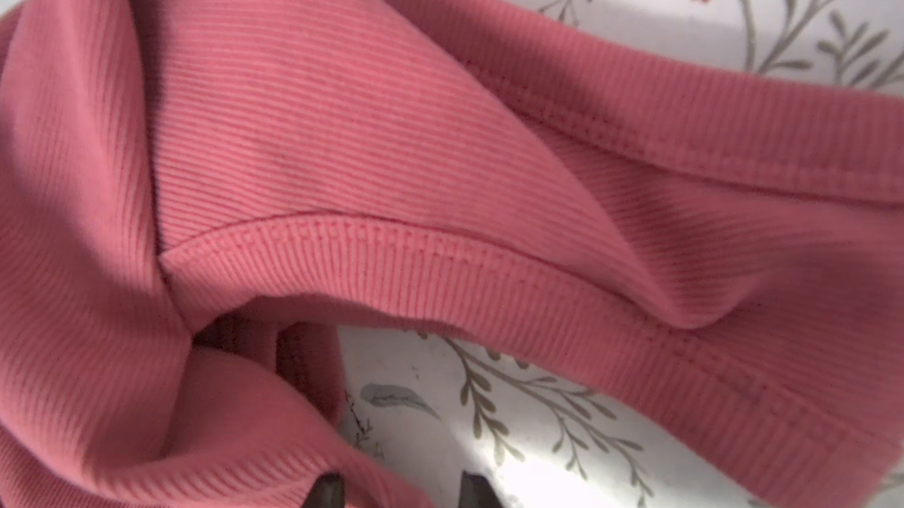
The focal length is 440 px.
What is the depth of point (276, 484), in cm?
9.1
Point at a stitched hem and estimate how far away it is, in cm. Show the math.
Pixel: (421, 274)
Edges: (190, 240), (899, 455)
Size in pixels = sqrt((899 - 190)^2 + (455 - 240)^2) = 741 px
Real size: about 13.9 cm
Depth = focal length * real size / size in pixels = 440 * 13.9 / 741 = 8.3 cm
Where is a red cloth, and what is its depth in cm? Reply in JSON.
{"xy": [240, 128], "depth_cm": 8.6}
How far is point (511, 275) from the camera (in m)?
0.09
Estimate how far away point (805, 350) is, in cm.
8.1
